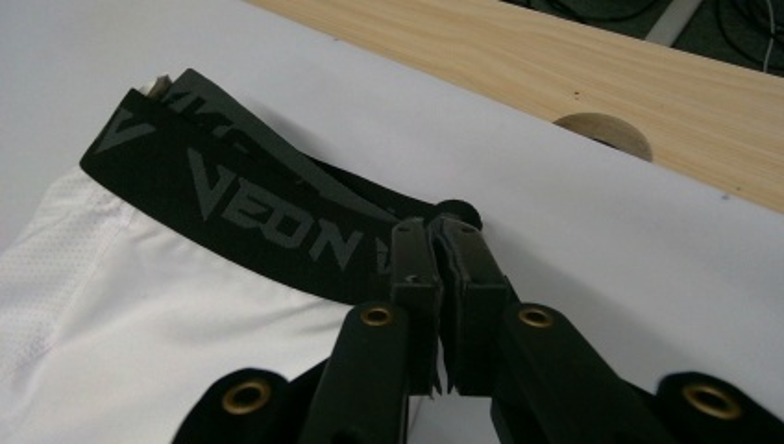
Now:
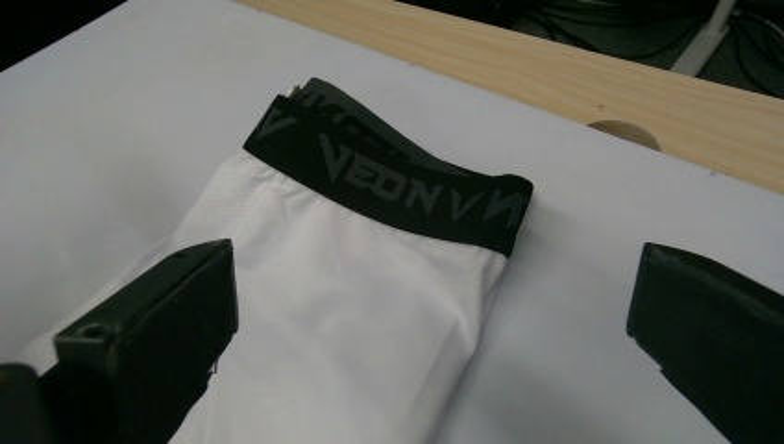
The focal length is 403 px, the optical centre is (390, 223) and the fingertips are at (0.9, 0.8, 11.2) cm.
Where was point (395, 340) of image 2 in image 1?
out of view
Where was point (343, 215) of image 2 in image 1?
[218, 267]
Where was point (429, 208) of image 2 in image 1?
[345, 261]
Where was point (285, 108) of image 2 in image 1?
[141, 110]
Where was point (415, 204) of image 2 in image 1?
[323, 254]
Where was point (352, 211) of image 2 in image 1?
[230, 263]
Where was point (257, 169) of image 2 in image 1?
[97, 198]
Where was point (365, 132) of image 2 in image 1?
[258, 153]
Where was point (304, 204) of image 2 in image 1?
[164, 251]
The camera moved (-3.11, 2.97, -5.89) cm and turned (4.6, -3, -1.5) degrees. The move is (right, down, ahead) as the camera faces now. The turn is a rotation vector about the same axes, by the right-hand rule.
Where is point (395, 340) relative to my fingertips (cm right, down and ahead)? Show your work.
Match in image 1: out of view, so can't triangulate
Depth by eye ≈ 17.7 cm
Right of the camera = (x - centre x) × depth / focal length = (395 - 390) × 17.7 / 403 = 0.2 cm
Down from the camera = (y - centre y) × depth / focal length = (340 - 223) × 17.7 / 403 = 5.1 cm
From the fingertips = (right, down, depth) - fingertips = (0.2, 5.1, 17.7) - (0.9, 0.8, 11.2) = (-0.7, 4.3, 6.5) cm
Between the fingers? no
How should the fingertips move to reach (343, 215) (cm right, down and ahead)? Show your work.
Match in image 1: (218, 267)
Lens distortion: small
With the camera's turn undone = (218, 267) rotated by (-4.6, 3, 1.5) degrees = (239, 295)
Disparity in x = 239 - 343 = -104 px
Pixels from centre = 239 - 390 = -151 px
Depth = (focal length × move right - pixels from centre × move ahead) / disparity = (403 × (-3.11) - (-151) × (-5.89)) / (-104) = (-1253.33 - 889.39) / (-104) = -2142.72 / (-104) = 20.6 cm
Right of the camera = (x - centre x) × depth / focal length = (343 - 390) × 20.6 / 403 = -2.4 cm
Down from the camera = (y - centre y) × depth / focal length = (215 - 223) × 20.6 / 403 = -0.4 cm
From the fingertips = (right, down, depth) - fingertips = (-2.4, -0.4, 20.6) - (0.9, 0.8, 11.2) = (-3.3, -1.2, 9.4) cm
Between the fingers? no
